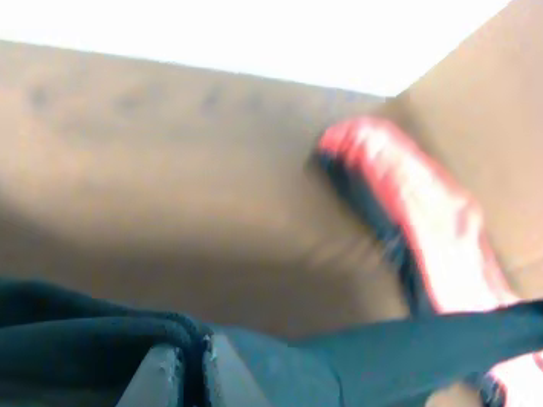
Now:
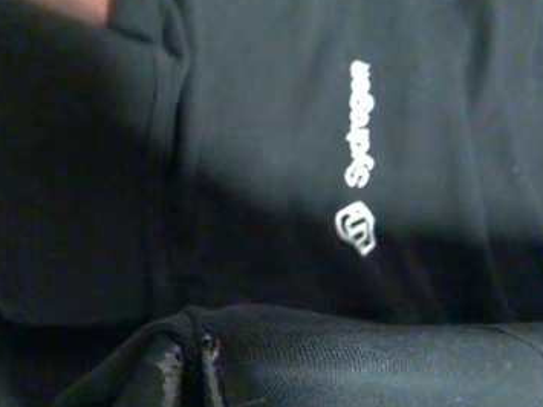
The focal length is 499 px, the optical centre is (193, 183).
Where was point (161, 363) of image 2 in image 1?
on the gripper
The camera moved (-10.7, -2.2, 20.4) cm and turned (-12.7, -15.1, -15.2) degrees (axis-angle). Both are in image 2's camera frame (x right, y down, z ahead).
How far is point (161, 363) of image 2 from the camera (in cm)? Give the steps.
Match in image 1: it moves with the camera, so can't triangulate
Depth by eye ≈ 7.9 cm
